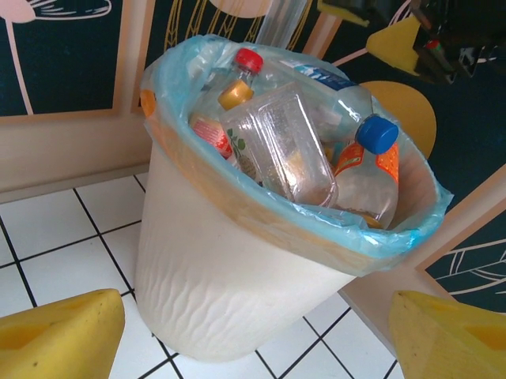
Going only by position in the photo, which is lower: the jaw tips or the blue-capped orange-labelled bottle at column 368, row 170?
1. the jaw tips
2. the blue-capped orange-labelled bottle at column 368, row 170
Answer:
1
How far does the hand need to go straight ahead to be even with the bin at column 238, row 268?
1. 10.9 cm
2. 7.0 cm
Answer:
1
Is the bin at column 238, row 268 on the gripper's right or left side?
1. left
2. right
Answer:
1
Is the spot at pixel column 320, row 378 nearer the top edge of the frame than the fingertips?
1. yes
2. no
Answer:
2
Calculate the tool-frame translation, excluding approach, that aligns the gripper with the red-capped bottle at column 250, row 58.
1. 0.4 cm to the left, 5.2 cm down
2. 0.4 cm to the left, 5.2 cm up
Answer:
2
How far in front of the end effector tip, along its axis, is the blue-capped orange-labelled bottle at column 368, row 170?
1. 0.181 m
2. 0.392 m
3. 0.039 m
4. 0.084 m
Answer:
1
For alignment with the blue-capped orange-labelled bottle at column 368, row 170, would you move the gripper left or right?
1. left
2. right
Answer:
2
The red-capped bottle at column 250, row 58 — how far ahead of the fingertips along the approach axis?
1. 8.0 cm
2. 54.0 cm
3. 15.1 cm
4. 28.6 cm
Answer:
4
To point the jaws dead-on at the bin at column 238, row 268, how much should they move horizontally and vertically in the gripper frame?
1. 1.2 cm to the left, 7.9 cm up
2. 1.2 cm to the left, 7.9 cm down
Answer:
2
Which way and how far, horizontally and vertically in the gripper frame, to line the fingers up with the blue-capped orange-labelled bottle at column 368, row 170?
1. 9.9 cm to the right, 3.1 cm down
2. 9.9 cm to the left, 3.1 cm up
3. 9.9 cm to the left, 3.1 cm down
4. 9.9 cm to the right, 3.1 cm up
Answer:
1
